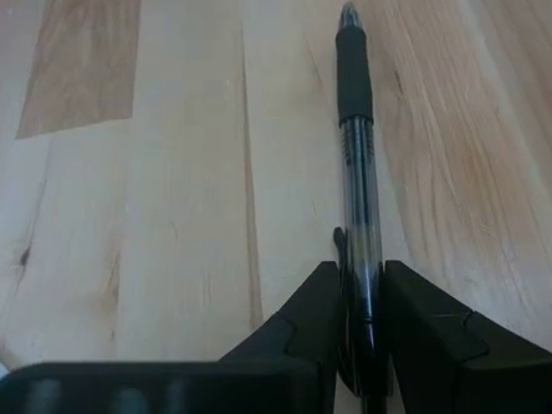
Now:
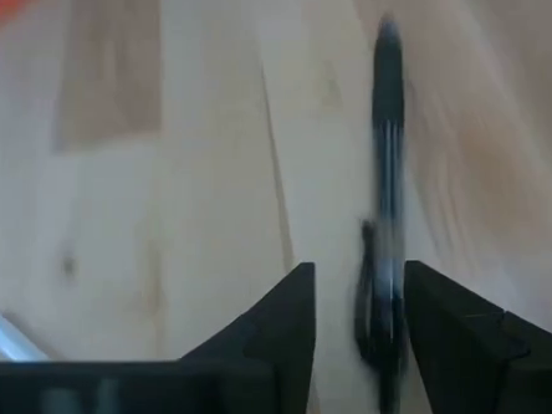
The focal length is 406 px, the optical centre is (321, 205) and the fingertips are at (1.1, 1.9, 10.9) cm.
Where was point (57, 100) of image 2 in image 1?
[28, 83]
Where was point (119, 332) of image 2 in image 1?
[71, 332]
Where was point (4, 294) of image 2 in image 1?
out of view
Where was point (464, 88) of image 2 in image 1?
[455, 86]
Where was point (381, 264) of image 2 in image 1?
[355, 267]
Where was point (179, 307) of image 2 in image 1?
[135, 308]
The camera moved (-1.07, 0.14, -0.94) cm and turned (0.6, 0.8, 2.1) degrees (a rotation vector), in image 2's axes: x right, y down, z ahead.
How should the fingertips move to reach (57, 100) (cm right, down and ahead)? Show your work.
In image 1: (28, 83)
Lens distortion: small
With the camera's turn undone = (28, 83) rotated by (-0.6, -0.8, -2.1) degrees = (16, 97)
Shift in x = 16 - 57 = -41 px
Pixels from centre = 16 - 321 = -305 px
Depth = (focal length · move right - pixels from centre · move ahead) / shift = (406 · (-1.07) - (-305) · (-0.94)) / (-41) = (-434.42 - 286.7) / (-41) = -721.12 / (-41) = 17.6 cm
Right of the camera ≈ -11.6 cm
Down from the camera ≈ -4.6 cm
Offset = (right, down, depth) - fingertips = (-11.6, -4.6, 17.6) - (1.1, 1.9, 10.9) = (-12.7, -6.5, 6.7) cm
Between the fingers? no
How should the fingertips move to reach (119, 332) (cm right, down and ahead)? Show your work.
In image 1: (71, 332)
Lens distortion: small
With the camera's turn undone = (71, 332) rotated by (-0.6, -0.8, -2.1) degrees = (67, 347)
Shift in x = 67 - 119 = -52 px
Pixels from centre = 67 - 321 = -254 px
Depth = (focal length · move right - pixels from centre · move ahead) / shift = (406 · (-1.07) - (-254) · (-0.94)) / (-52) = (-434.42 - 238.76) / (-52) = -673.18 / (-52) = 12.9 cm
Right of the camera = (x - centre x) · depth / focal length = (119 - 321) · 12.9 / 406 = -6.4 cm
Down from the camera = (y - centre y) · depth / focal length = (332 - 205) · 12.9 / 406 = 4.0 cm
Offset = (right, down, depth) - fingertips = (-6.4, 4.0, 12.9) - (1.1, 1.9, 10.9) = (-7.5, 2.1, 2.0) cm
Between the fingers? no
